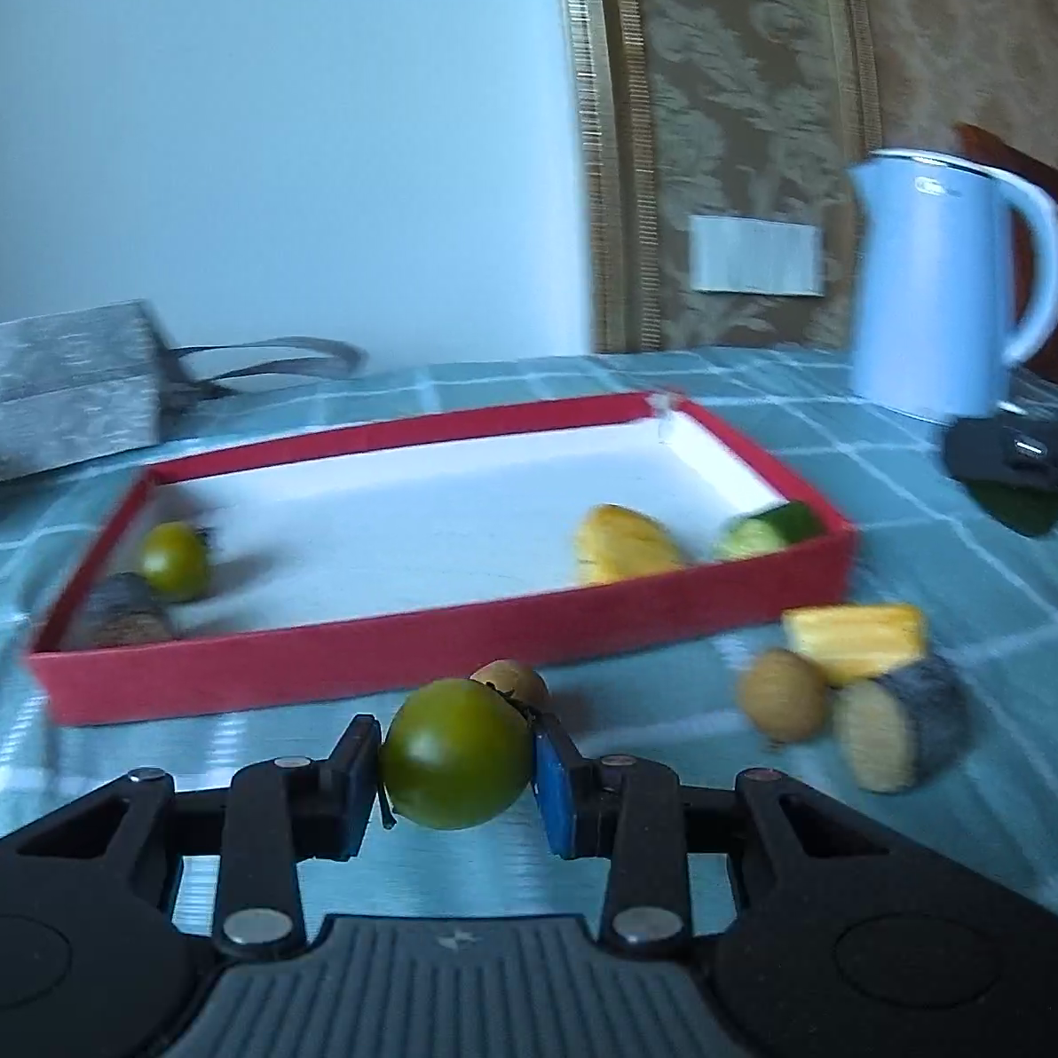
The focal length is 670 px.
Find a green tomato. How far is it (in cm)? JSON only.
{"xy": [456, 755], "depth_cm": 12.3}
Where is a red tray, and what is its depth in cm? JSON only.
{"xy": [425, 650], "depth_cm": 21.1}
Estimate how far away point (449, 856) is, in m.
0.17
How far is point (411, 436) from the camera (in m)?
0.38
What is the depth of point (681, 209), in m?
0.63
